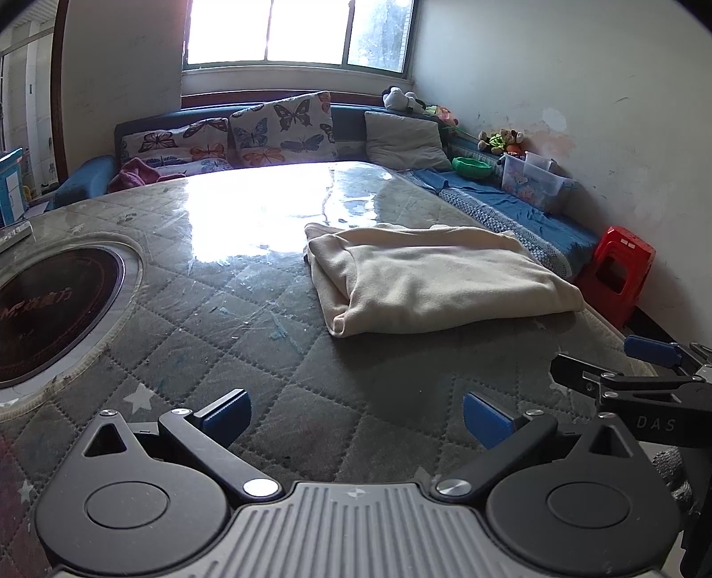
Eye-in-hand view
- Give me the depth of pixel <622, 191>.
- Roughly 1.394 m.
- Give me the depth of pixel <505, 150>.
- Roughly 1.983 m.
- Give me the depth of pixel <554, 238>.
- Roughly 1.394 m.
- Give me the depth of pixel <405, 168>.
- Roughly 1.994 m.
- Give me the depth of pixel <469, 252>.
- Roughly 0.351 m.
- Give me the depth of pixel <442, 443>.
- Roughly 0.185 m.
